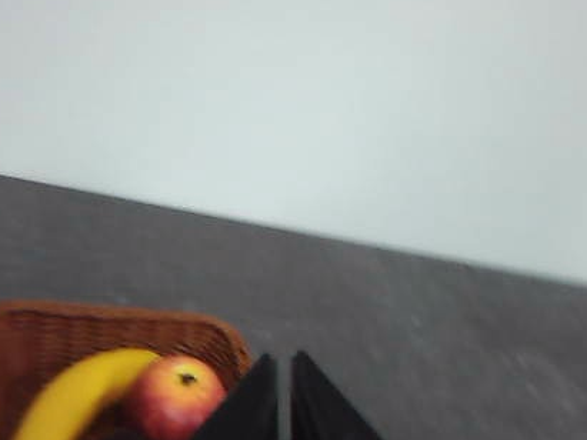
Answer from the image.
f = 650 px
### Is the camera closer to pixel x=97, y=30 than to pixel x=239, y=153? (Y/N)
Y

### Depth of pixel x=0, y=36 from the viewer?
approximately 64.4 cm

### Depth of pixel x=156, y=245 from the viewer?
approximately 70.4 cm

### Estimate how far from the lens pixel x=39, y=107 is.
approximately 68.9 cm

### the depth at pixel x=57, y=379?
approximately 43.2 cm

